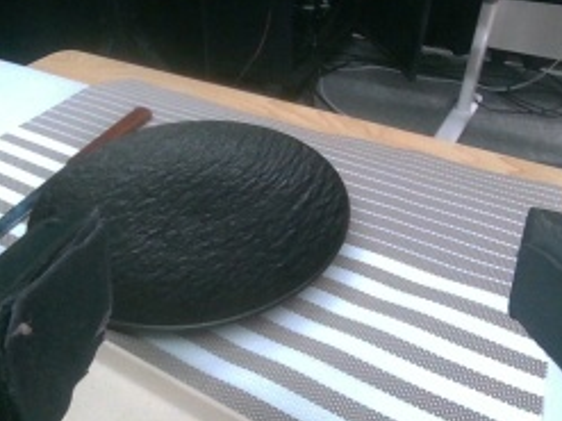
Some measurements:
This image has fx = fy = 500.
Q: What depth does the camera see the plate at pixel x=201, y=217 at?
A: 33.5 centimetres
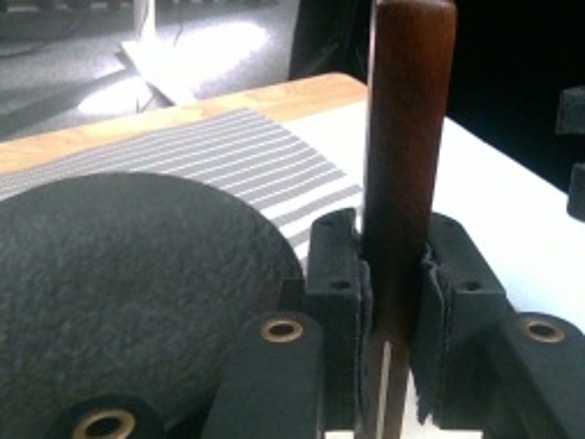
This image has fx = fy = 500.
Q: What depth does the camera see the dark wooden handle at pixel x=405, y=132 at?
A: 7.8 centimetres
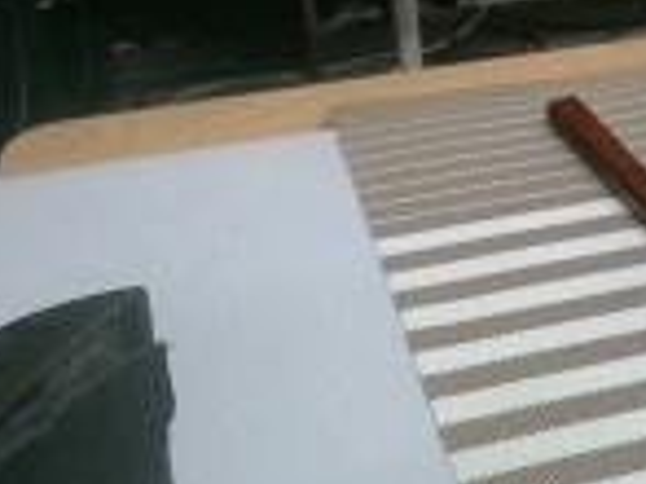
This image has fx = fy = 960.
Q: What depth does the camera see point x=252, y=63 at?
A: 190.1 centimetres
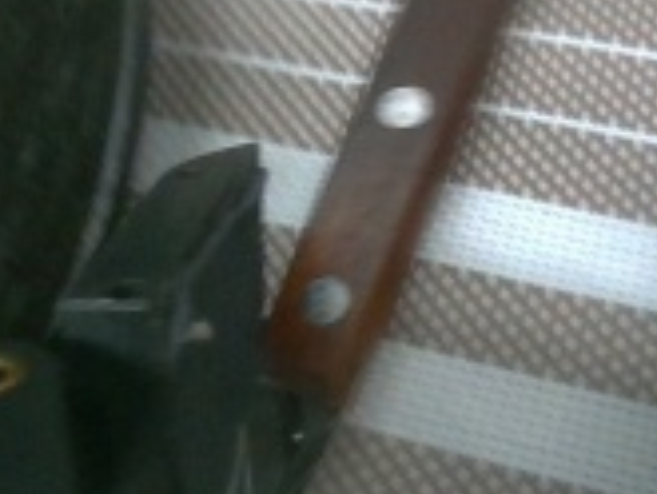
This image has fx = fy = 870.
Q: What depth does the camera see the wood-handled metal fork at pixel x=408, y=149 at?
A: 11.3 centimetres
